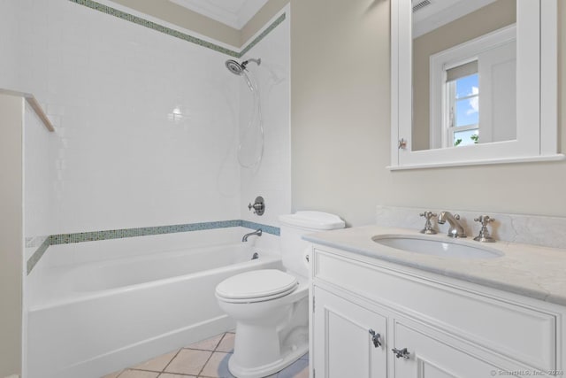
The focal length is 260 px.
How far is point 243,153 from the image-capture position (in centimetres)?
269

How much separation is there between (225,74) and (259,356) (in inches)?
95.2

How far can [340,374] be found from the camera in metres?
1.00

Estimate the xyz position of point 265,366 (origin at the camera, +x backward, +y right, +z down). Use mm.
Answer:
(-1428, -93, 963)

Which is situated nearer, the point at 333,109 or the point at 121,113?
the point at 333,109

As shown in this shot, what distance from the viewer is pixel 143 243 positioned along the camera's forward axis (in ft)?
7.18

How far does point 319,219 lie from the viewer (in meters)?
1.69

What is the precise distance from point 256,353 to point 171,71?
2.28 meters

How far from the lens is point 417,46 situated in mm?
1280

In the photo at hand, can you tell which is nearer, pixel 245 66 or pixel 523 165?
pixel 523 165

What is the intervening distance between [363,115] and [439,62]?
43 cm

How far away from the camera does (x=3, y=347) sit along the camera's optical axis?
1005mm

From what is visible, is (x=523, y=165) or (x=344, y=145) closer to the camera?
(x=523, y=165)

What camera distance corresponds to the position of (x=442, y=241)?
1059 mm

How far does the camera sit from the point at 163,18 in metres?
2.28

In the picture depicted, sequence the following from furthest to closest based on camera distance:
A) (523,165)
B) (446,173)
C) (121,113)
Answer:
1. (121,113)
2. (446,173)
3. (523,165)

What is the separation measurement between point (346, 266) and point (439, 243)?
1.38ft

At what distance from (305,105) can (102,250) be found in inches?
74.4

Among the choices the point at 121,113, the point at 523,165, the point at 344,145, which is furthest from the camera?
the point at 121,113

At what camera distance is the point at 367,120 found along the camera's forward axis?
150 cm

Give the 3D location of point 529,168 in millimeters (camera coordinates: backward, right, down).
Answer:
(-947, 885, -73)

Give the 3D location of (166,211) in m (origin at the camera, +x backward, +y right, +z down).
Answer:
(-2.31, -1.02, 0.19)

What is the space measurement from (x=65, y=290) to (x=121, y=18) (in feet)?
6.64
